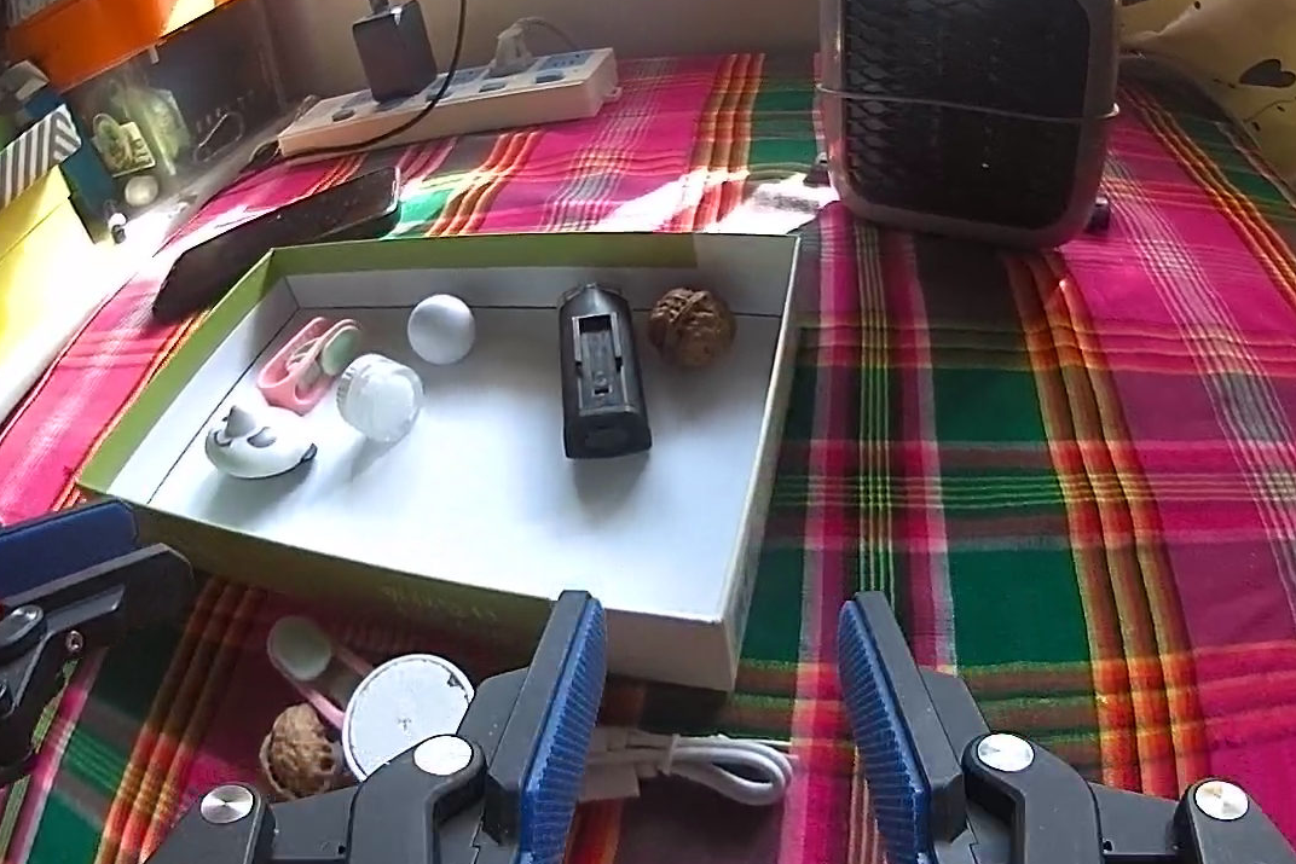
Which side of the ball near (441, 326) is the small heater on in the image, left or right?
right
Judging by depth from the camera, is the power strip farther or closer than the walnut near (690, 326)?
farther
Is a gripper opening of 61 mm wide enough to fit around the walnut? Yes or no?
yes
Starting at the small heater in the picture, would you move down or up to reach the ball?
down
